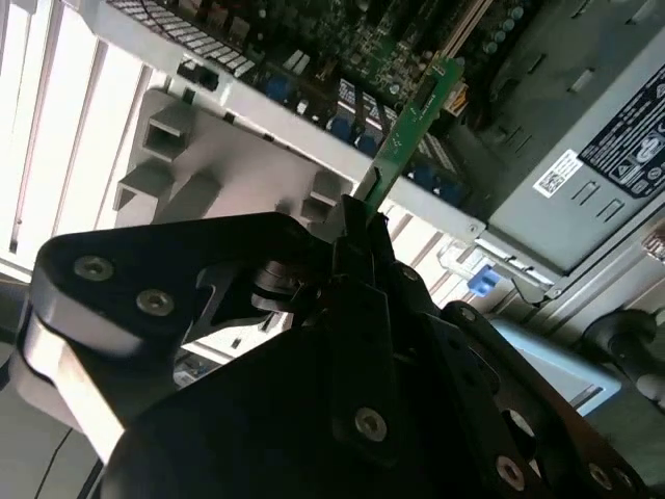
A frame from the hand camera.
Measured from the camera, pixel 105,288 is 0.07 m away.
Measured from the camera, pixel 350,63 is 0.33 m away.
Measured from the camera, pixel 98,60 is 0.36 m away.
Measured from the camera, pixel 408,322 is 0.11 m away.
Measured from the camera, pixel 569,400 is 0.52 m away.
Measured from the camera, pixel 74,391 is 0.07 m away.
